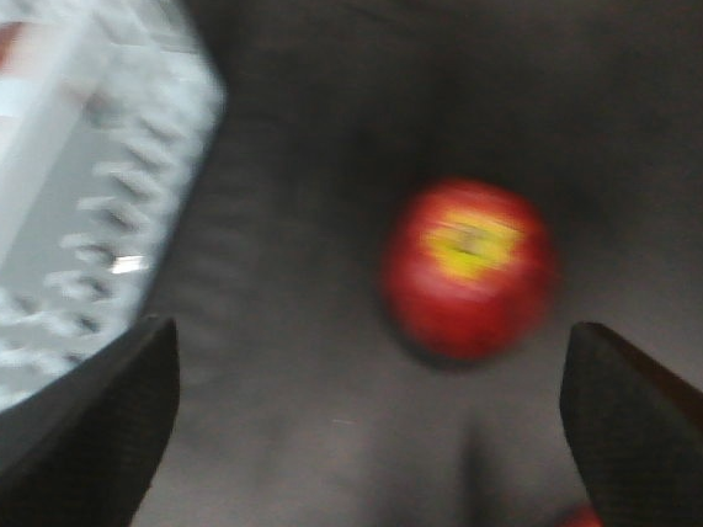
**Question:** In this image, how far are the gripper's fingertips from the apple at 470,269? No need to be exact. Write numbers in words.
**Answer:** twelve centimetres

